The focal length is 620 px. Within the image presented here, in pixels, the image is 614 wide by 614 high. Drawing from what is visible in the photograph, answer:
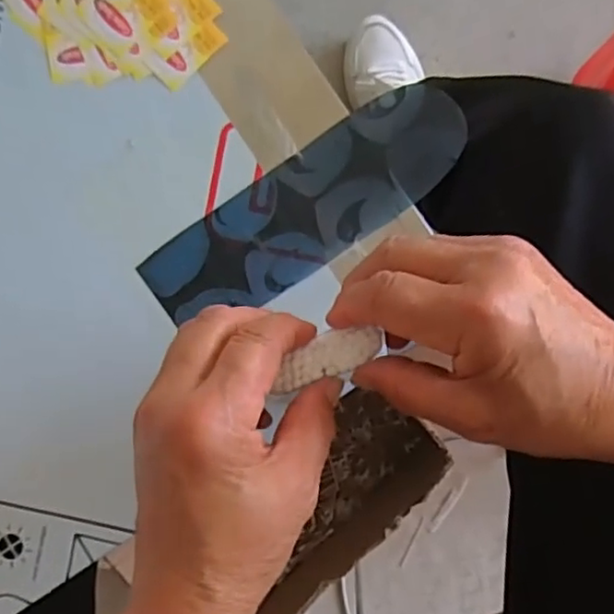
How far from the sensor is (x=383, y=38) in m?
0.75

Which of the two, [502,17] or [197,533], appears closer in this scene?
[197,533]

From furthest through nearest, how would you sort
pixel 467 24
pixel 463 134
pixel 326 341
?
pixel 467 24, pixel 463 134, pixel 326 341

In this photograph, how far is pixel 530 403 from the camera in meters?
0.22

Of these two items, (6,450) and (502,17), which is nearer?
(6,450)

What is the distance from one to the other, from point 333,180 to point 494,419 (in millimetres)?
172

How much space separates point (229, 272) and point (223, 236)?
0.066ft

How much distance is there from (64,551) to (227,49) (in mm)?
296

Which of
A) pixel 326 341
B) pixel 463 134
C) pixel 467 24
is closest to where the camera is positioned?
pixel 326 341

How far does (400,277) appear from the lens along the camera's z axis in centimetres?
23.4

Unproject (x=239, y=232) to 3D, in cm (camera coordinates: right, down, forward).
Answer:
(-3.8, -4.1, 34.8)

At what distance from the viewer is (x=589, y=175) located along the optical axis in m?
0.32

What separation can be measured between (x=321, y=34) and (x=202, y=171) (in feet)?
1.73

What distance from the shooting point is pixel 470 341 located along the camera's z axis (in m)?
0.21

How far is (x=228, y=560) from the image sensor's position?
0.22 meters

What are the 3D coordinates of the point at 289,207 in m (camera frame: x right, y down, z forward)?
(-0.010, -0.055, 0.348)

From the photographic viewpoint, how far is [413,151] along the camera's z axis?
1.128 feet

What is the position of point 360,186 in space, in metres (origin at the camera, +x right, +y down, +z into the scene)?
(0.030, -0.066, 0.345)

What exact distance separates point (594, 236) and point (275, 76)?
19.0 cm

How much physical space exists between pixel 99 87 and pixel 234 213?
0.10 metres

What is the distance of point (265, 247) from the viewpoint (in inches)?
13.70

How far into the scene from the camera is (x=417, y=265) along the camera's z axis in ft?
0.78

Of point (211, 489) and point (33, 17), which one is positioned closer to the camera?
point (211, 489)
